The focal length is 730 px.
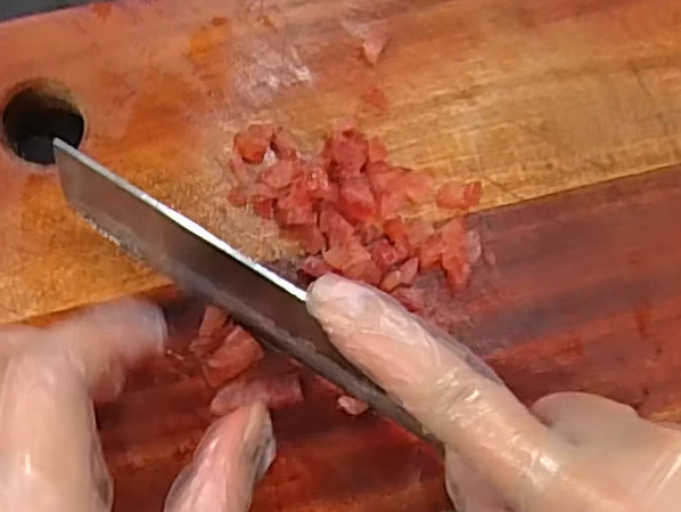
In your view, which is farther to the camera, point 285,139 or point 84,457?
point 285,139

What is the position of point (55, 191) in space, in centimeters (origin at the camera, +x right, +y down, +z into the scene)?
(-9.0, -2.0, 22.6)

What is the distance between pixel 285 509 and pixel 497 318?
0.093 metres

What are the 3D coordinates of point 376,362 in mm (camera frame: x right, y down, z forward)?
(8, 26, 178)

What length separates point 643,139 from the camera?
0.270m

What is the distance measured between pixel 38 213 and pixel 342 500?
0.132 m

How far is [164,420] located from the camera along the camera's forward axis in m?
0.218

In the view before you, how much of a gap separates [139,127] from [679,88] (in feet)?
0.607

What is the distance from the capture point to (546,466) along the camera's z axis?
163 millimetres

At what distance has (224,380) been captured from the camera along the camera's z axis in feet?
0.730

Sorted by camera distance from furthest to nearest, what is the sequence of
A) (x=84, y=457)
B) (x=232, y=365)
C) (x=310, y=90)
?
(x=310, y=90) > (x=232, y=365) > (x=84, y=457)

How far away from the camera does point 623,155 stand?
268 millimetres

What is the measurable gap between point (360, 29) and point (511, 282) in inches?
3.84

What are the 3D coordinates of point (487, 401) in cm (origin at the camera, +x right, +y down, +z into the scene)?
(3.4, 3.5, 17.2)

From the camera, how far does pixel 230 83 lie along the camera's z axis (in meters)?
0.245

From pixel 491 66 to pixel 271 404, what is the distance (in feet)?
0.447

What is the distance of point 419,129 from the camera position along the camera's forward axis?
25.4 centimetres

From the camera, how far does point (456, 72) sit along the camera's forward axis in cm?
26.2

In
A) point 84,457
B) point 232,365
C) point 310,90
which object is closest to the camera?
point 84,457

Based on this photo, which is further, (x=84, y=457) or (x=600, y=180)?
(x=600, y=180)

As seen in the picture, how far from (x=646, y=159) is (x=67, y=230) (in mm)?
195

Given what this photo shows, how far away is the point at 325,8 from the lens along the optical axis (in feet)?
0.843
